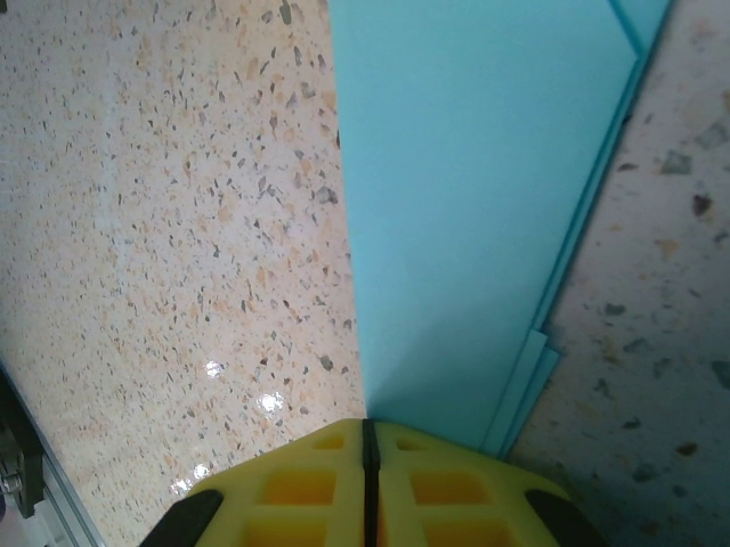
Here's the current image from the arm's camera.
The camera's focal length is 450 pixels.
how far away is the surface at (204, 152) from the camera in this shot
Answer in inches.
4.6 in.

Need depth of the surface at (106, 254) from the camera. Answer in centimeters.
16.9 cm.

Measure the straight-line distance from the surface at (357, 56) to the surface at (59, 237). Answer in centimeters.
18.2 cm.

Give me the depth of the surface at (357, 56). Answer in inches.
3.1 in.

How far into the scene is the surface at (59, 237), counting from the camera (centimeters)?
19.9 cm.

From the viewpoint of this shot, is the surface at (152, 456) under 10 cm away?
No.

